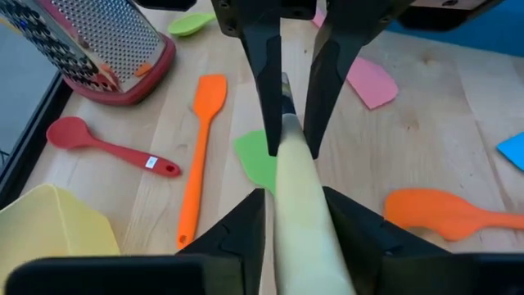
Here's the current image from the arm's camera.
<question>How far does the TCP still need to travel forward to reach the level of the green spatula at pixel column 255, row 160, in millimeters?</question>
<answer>150 millimeters forward.</answer>
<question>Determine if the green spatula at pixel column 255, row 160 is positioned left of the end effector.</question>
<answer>Yes</answer>
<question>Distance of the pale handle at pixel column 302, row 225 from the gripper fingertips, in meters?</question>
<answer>Close to 0.033 meters.</answer>
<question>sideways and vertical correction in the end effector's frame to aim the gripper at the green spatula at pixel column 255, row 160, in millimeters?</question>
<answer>The gripper should go 19 millimeters left and 45 millimeters down.</answer>
